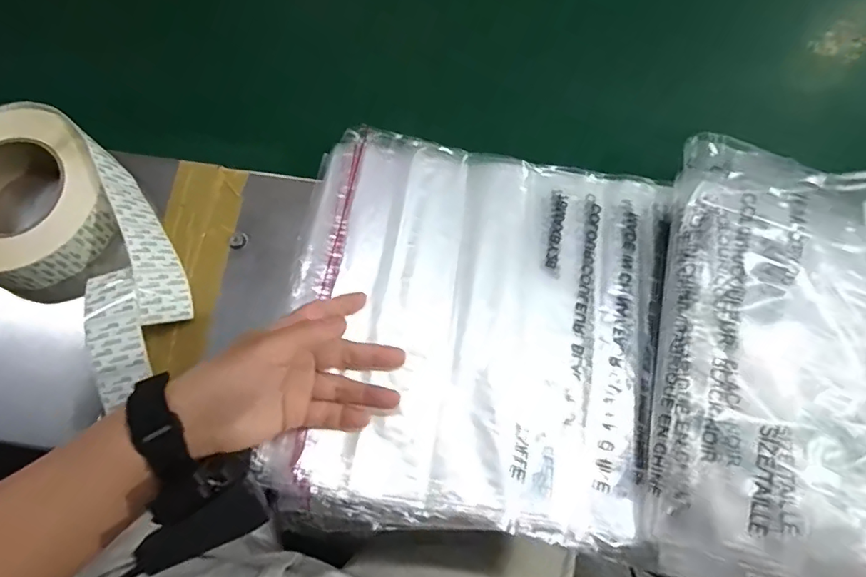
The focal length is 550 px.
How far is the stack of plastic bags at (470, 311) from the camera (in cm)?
40.2
